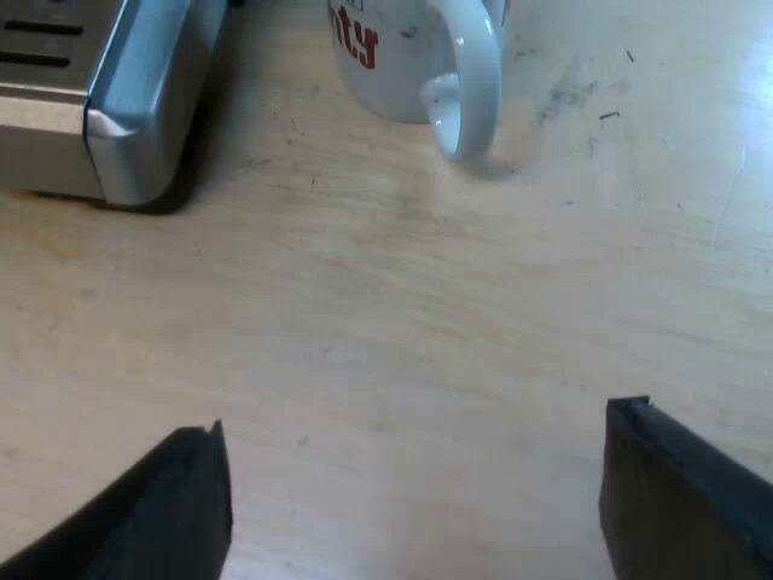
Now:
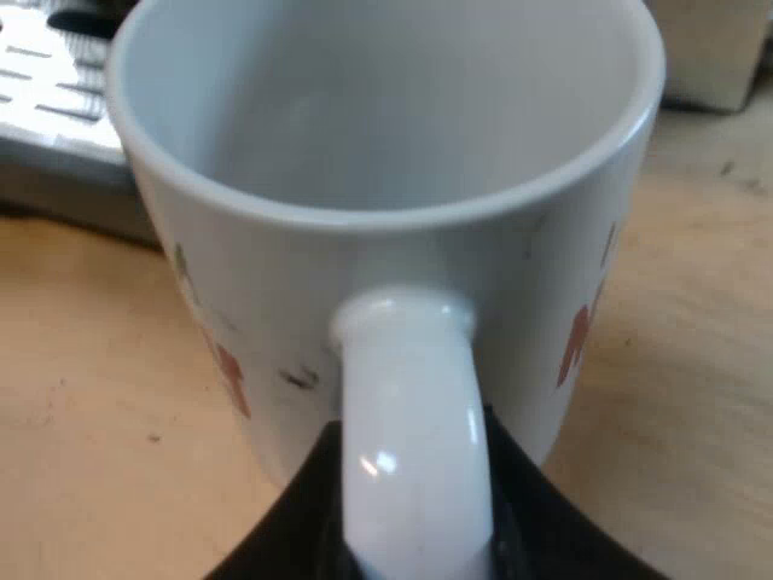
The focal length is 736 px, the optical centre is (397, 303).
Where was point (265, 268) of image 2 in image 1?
out of view
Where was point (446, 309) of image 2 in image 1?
out of view
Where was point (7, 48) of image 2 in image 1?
out of view
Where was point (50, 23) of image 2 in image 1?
out of view
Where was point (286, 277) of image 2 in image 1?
out of view
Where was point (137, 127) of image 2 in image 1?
out of view
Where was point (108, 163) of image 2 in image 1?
out of view
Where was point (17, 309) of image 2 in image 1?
out of view
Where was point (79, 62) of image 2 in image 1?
out of view
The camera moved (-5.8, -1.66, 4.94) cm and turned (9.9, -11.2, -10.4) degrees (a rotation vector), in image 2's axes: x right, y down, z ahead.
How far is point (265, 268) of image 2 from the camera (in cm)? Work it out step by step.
In image 1: out of view, so can't triangulate
Depth ≈ 10.0 cm
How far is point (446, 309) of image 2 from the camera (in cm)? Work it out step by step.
In image 1: out of view, so can't triangulate
Depth ≈ 10.0 cm
